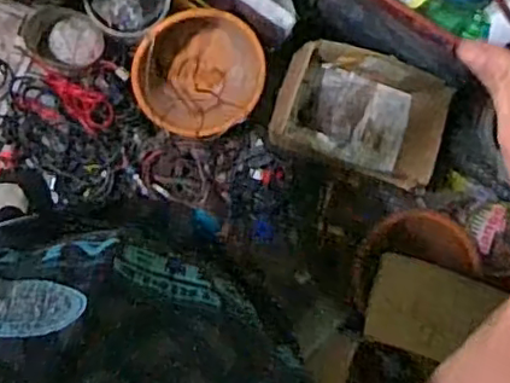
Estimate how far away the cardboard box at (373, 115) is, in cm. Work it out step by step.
Edges: (281, 84), (442, 138)
Real size ≈ 33.8 cm
Size in the image = √((442 − 281)² + (138 − 84)²) = 170 px
Focal length ≈ 700 px
Distance = focal length × real size ÷ size in the image = 700 × 33.8 ÷ 170 = 139.2 cm
